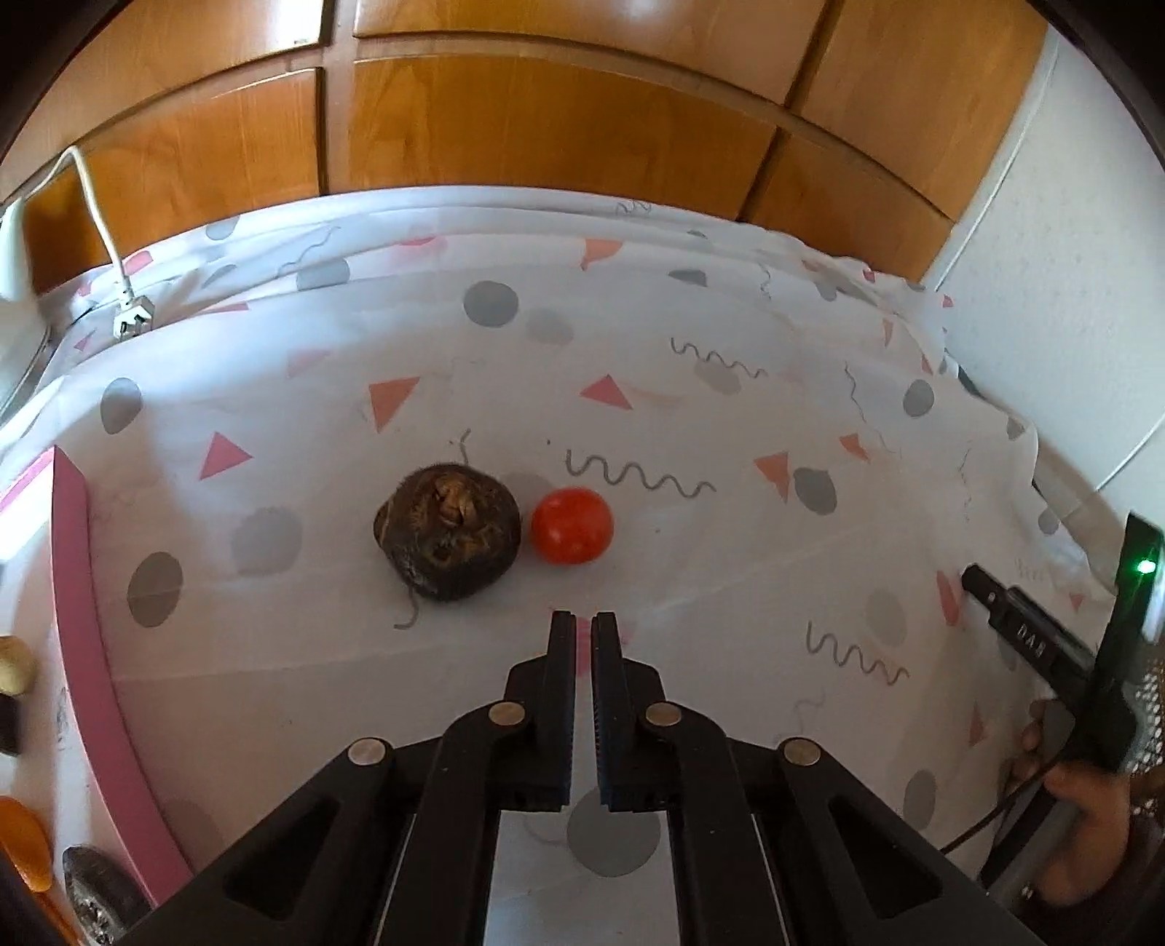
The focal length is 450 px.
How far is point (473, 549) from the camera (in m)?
0.14
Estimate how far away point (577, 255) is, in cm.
23.8
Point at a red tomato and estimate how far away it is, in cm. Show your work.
Position in the image: (572, 535)
Endpoints: (530, 526), (614, 526)
Span in the image = 614 - 530 = 84 px
Physical span ≈ 2.8 cm
Distance from the camera = focal length · physical span / span in the image = 450 · 2.8 / 84 = 15.0 cm
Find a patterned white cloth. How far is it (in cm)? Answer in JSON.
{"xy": [728, 509], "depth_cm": 19.3}
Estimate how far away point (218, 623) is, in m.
0.11
